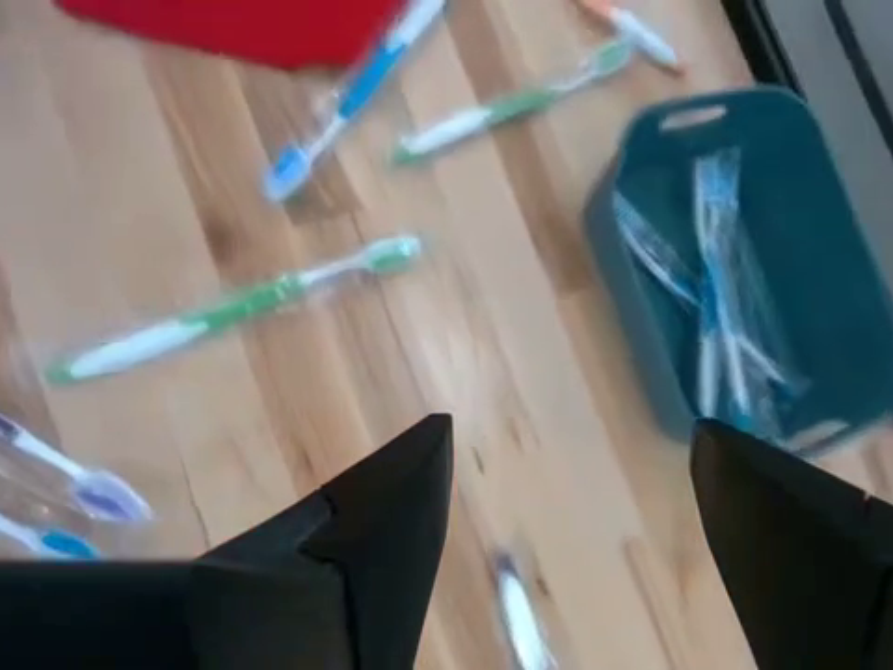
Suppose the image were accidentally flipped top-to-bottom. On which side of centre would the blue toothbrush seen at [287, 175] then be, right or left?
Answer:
left
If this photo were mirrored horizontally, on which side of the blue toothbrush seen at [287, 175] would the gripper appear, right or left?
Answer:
left
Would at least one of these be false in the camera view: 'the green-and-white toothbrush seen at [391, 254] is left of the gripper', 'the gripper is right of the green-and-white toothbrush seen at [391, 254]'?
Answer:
no
